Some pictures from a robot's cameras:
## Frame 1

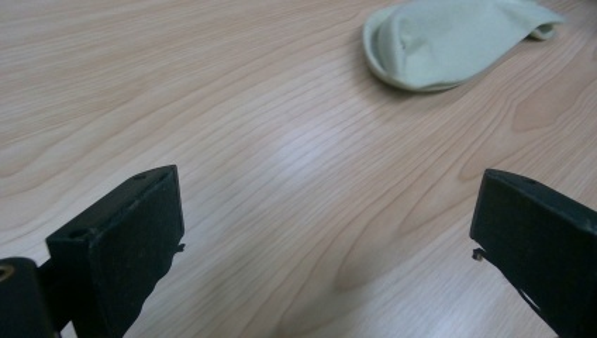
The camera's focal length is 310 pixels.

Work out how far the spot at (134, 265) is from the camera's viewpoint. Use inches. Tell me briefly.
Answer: Depth: 2.6 inches.
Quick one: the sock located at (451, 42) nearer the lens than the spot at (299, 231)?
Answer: No.
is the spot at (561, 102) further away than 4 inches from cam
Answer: Yes.
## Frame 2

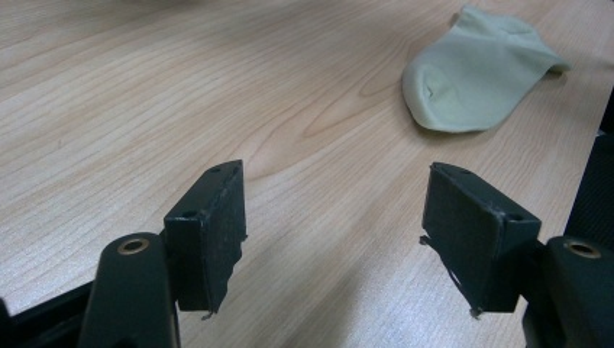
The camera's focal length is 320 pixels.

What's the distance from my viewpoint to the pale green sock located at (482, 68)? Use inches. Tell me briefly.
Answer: Roughly 8.7 inches from the viewpoint.
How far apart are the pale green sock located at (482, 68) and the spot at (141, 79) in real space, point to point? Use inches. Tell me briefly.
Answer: It comes to 8.7 inches.
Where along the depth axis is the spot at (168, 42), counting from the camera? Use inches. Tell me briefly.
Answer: It's roughly 7.0 inches from the lens.
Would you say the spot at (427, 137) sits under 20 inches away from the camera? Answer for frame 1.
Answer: Yes.
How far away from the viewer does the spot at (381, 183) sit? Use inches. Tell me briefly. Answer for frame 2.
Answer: Maybe 5.9 inches.
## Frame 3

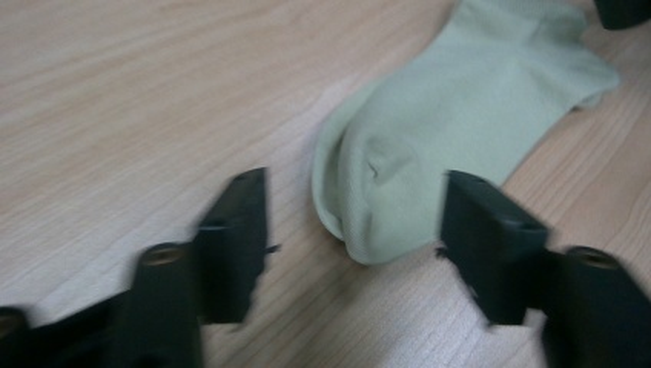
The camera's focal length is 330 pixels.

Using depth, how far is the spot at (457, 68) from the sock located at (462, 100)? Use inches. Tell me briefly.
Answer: It's about 0.8 inches.
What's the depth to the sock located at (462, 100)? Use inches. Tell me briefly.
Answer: Maybe 6.4 inches.
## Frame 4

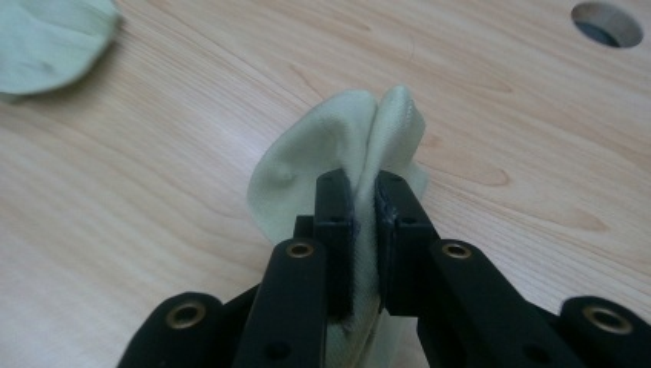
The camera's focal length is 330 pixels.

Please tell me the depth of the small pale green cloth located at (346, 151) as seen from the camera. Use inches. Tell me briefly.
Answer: About 4.3 inches from the camera.
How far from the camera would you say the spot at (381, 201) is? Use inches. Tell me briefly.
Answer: 3.5 inches from the camera.
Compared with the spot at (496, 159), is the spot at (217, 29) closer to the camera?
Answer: No.
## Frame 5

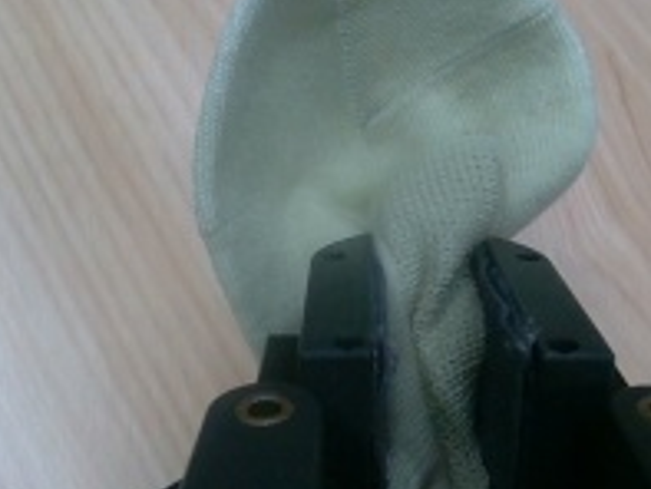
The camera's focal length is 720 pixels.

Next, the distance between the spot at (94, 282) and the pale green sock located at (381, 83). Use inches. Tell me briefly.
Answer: 4.0 inches
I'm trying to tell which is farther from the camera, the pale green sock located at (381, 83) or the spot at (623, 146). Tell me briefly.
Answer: The spot at (623, 146) is deeper.
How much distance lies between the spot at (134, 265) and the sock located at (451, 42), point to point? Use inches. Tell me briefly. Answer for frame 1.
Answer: 9.1 inches or so.
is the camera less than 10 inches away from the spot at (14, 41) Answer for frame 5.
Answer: Yes.
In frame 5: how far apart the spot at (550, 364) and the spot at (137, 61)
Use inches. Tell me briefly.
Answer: 6.4 inches
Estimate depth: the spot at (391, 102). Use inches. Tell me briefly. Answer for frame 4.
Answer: About 5.0 inches.
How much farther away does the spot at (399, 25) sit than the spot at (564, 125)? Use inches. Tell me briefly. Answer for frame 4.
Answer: 1.2 inches farther.
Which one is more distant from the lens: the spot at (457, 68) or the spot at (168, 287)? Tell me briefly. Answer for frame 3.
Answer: The spot at (457, 68), I'd say.
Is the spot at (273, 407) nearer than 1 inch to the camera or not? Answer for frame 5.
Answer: No.
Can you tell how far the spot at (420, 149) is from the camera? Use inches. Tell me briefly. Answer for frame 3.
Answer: 5.7 inches or so.
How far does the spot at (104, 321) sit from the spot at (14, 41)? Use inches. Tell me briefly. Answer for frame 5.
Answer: Straight line: 3.3 inches.
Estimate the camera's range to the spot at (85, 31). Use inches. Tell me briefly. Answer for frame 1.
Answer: Estimated at 6.9 inches.
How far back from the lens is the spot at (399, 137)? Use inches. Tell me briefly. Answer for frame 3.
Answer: It's about 5.5 inches away.
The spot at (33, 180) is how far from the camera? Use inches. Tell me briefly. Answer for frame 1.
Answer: Somewhere near 5.1 inches.
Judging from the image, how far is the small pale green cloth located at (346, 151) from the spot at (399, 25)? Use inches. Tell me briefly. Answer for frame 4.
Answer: About 6.3 inches, straight-line.
